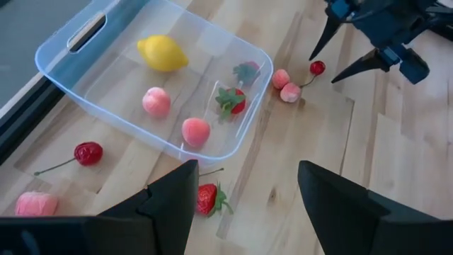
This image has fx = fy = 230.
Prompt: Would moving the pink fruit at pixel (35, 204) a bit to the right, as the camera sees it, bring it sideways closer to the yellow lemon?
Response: yes

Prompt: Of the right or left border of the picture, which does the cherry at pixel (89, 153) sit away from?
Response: right

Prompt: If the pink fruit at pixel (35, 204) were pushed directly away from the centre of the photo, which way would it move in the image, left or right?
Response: left

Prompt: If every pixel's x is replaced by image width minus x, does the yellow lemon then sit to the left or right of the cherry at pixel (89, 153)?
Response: left

